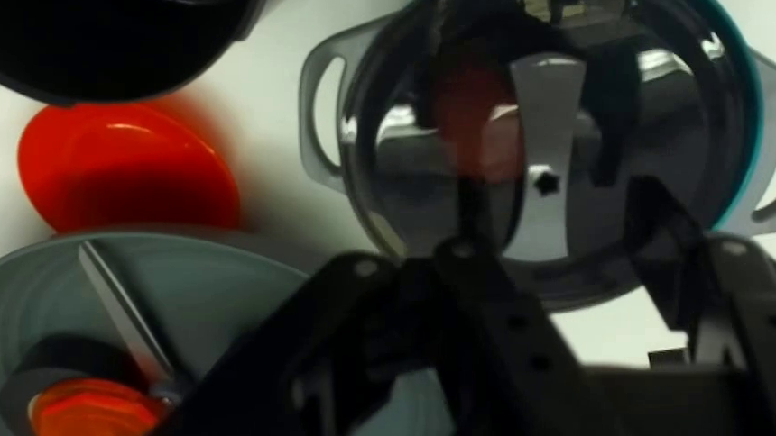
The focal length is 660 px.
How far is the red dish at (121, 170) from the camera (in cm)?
28.5
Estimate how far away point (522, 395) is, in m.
0.082
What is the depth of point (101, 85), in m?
0.185
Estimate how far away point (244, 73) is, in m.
0.268
